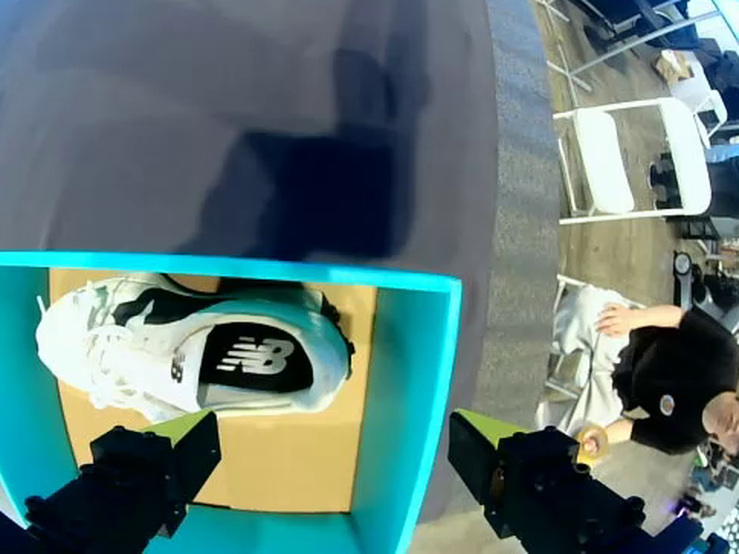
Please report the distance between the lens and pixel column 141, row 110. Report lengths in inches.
9.4 in
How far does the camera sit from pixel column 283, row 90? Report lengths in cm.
27.7 cm
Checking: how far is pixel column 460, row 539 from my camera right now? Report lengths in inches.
14.8 in
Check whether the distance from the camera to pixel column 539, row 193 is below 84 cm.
yes
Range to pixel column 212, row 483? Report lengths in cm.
27.2 cm
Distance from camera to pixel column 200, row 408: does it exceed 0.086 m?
yes
